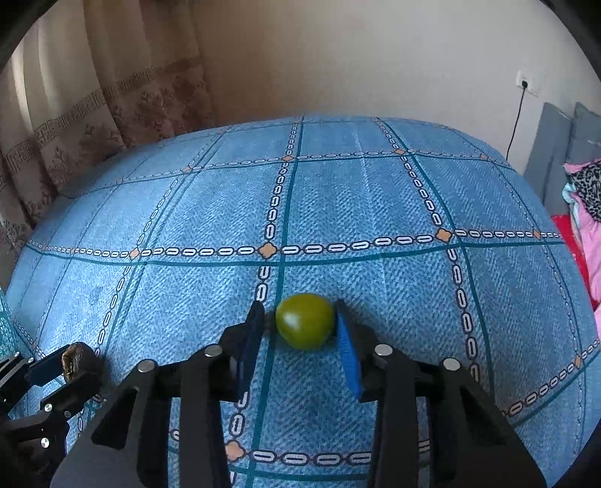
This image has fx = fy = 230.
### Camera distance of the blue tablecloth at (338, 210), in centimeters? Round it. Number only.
17

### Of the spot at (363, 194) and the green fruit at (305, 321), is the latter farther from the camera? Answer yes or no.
No

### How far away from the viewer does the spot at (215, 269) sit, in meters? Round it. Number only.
0.15

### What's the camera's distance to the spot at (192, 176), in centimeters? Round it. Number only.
23

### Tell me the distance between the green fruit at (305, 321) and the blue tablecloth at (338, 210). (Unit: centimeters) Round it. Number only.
10

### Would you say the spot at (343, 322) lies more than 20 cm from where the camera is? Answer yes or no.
No

